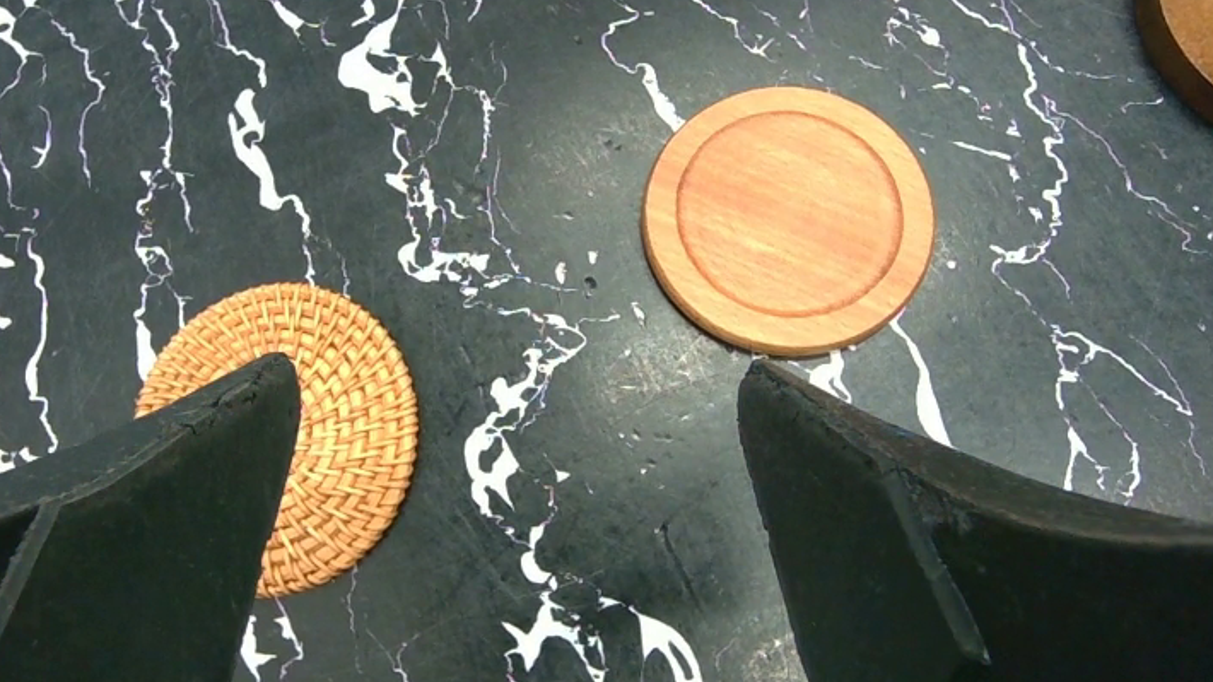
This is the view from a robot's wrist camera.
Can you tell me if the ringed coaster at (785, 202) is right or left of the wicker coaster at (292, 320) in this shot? Right.
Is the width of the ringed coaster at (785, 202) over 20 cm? No.
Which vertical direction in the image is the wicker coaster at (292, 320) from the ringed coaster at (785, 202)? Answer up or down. Down.
